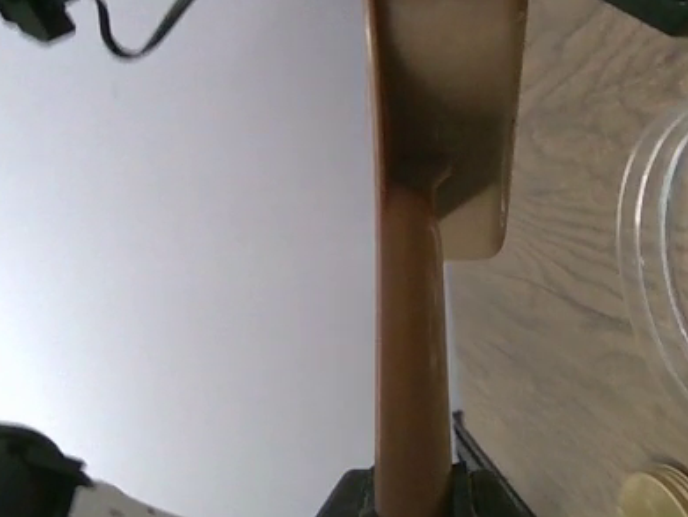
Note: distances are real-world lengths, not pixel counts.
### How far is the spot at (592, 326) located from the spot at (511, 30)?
291 mm

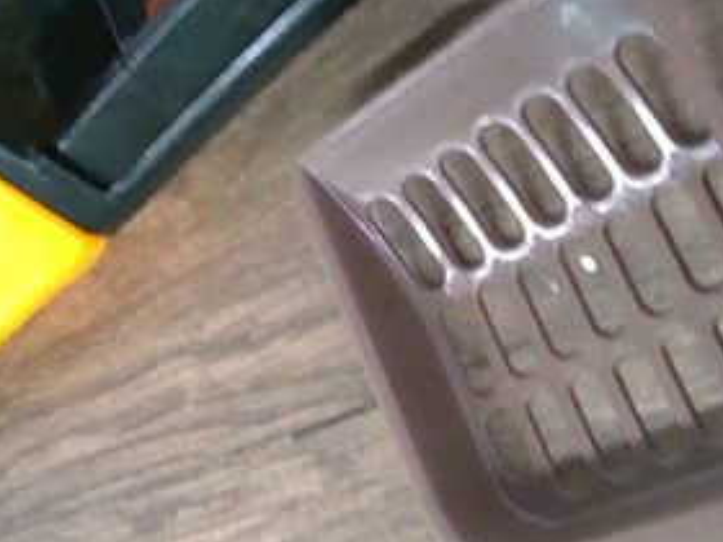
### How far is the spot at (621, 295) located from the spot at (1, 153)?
143 mm

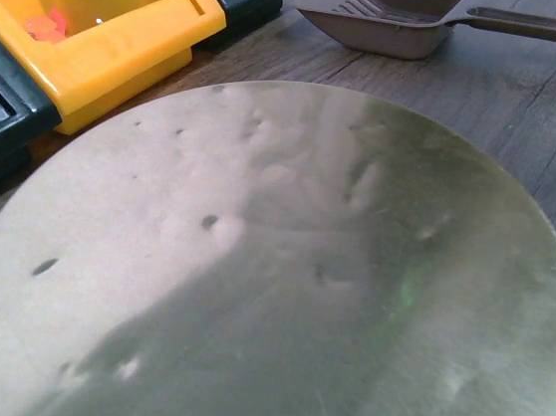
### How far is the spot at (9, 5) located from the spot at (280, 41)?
196 mm

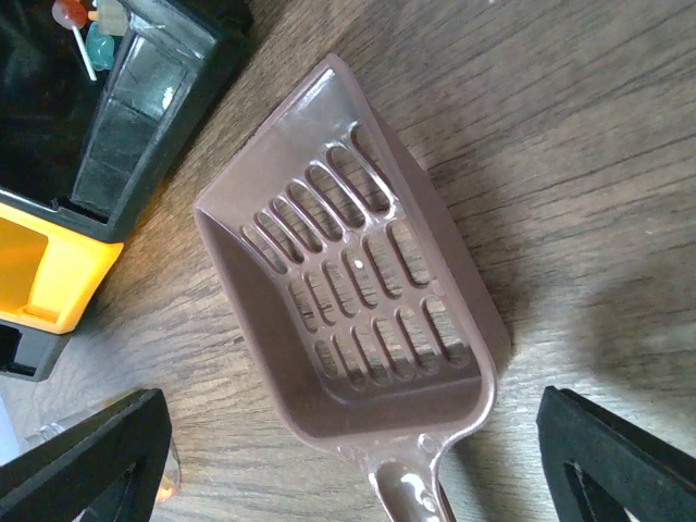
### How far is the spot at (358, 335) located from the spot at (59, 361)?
391 mm

